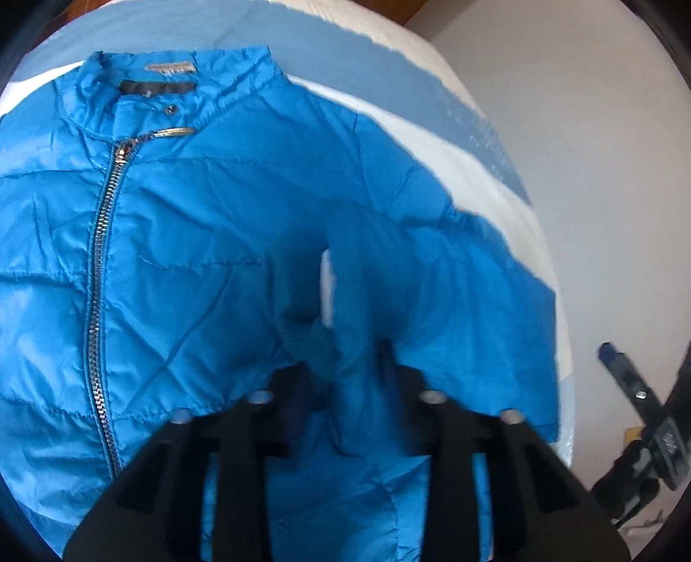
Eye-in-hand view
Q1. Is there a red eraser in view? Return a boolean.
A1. False

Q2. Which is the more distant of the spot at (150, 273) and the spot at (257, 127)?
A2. The spot at (257, 127).

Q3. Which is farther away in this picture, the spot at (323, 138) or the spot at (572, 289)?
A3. The spot at (572, 289).

